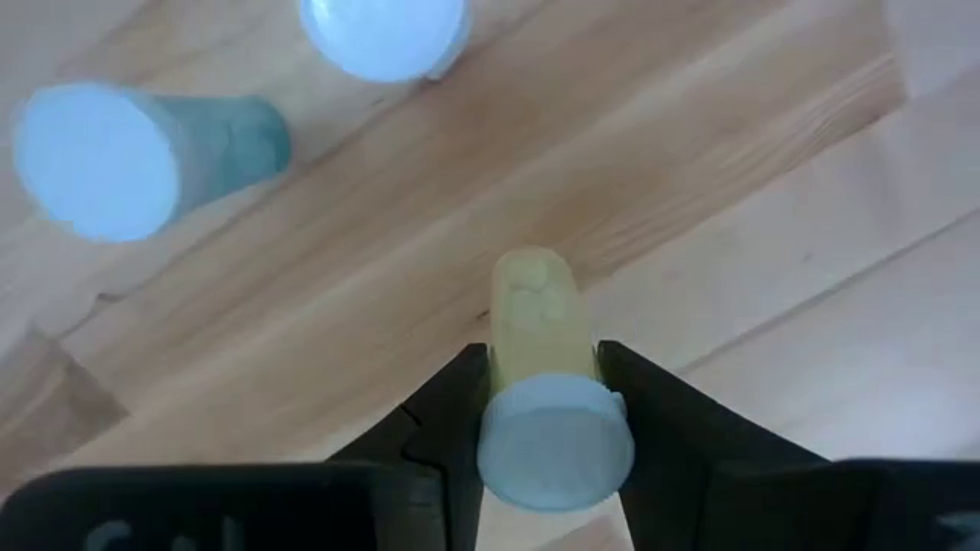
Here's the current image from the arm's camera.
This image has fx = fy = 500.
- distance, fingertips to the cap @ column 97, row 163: 3.6 inches.
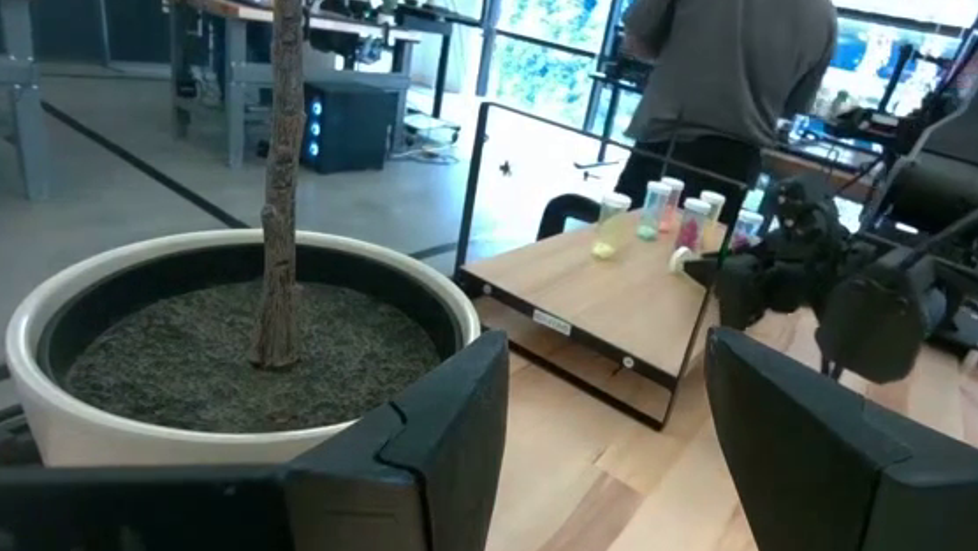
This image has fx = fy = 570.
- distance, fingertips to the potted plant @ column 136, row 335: 6.3 inches.
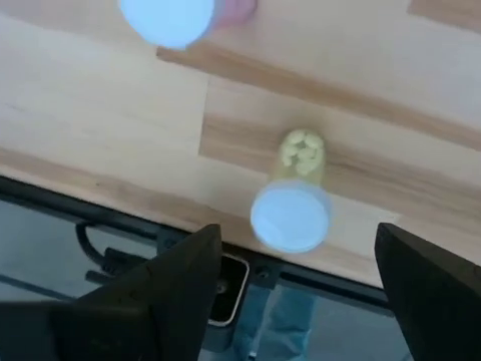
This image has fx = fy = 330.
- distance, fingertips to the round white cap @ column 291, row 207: 0.5 inches.
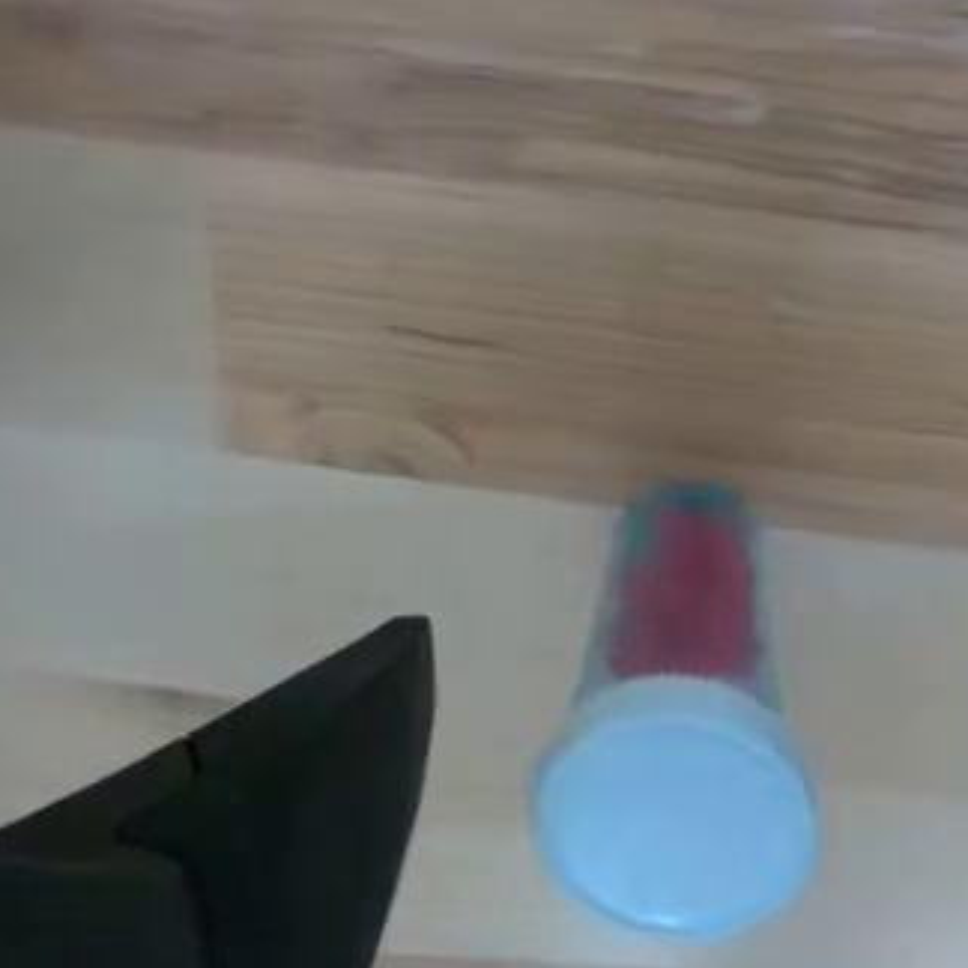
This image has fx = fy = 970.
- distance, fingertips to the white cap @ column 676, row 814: 1.1 inches.
